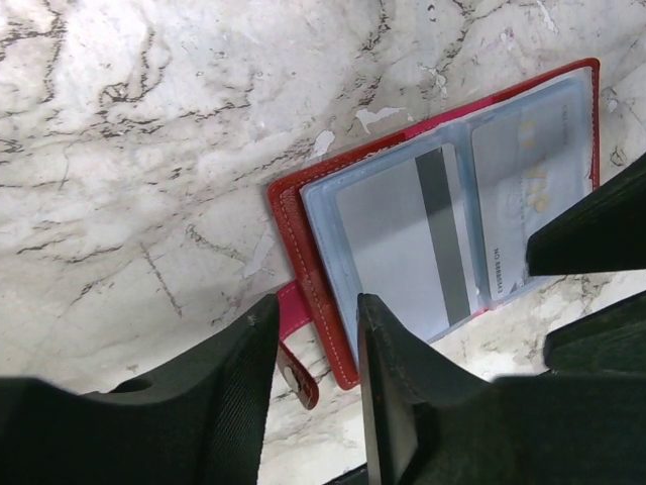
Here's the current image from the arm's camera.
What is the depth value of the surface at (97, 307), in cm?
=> 15.5 centimeters
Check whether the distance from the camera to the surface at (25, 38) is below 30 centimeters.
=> yes
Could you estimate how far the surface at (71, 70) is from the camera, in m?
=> 0.129 meters
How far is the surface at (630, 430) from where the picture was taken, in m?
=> 0.030 meters
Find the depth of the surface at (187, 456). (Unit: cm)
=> 6.1 centimeters
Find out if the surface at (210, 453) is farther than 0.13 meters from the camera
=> no
